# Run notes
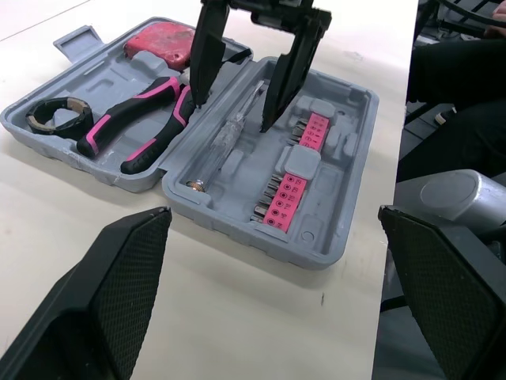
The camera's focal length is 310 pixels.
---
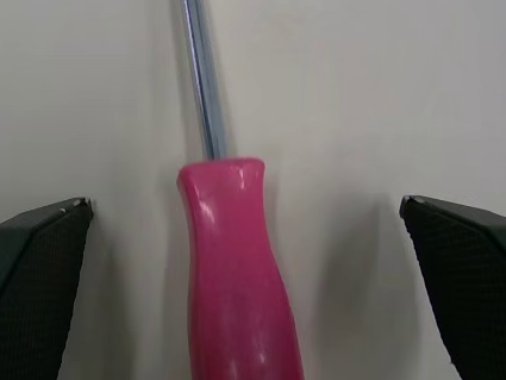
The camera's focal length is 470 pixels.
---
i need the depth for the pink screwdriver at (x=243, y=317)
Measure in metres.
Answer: 0.086 metres.
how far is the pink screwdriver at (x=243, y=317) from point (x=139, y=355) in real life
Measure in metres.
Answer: 0.025 metres.
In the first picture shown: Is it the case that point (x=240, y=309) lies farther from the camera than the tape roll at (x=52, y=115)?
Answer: No.
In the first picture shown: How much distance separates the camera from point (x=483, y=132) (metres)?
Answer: 0.748 metres.
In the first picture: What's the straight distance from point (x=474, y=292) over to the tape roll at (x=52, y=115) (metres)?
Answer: 0.265 metres.
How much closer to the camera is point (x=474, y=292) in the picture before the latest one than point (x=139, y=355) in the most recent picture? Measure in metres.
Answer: 0.034 metres.
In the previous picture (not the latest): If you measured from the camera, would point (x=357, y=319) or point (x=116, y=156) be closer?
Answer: Point (x=357, y=319).
